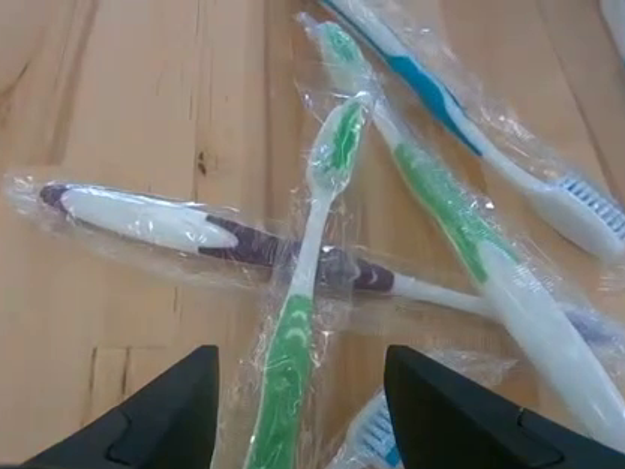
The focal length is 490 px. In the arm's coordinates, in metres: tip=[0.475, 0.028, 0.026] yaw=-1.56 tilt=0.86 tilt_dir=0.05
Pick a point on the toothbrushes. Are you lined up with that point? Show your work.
Toothbrushes: at (300, 300)
Where the gripper would land if lowered straight down: (308, 395)
Gap right in the picture ≈ -0.002 m
Gap up in the picture ≈ 0.028 m
Picture right, in the arm's axes = (cos(yaw), sin(yaw)) = (cos(-1.56), sin(-1.56)) = (0.011, -1.000)
Picture up, in the arm's axes = (-sin(yaw), cos(yaw)) = (1.000, 0.011)
Move = gap right × picture right + gap up × picture up = -0.002 × (0.011, -1.000) + 0.028 × (1.000, 0.011) = (0.028, 0.002) m
New position = tip + move = (0.475, 0.028) + (0.028, 0.002) = (0.503, 0.030) m
Distance to move = √(0.028² + 0.002²) = 0.028 m
Lined up (within 0.02 m)? 0.028 ≥ 0.02, so no
